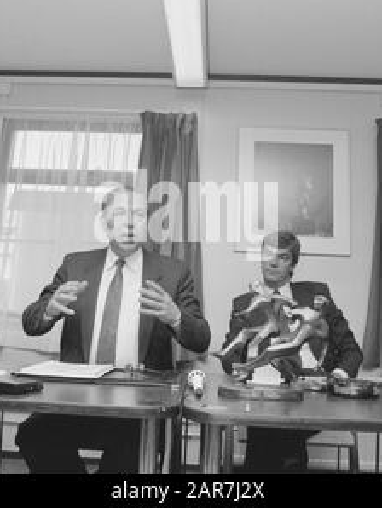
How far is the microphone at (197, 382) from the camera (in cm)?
108.9
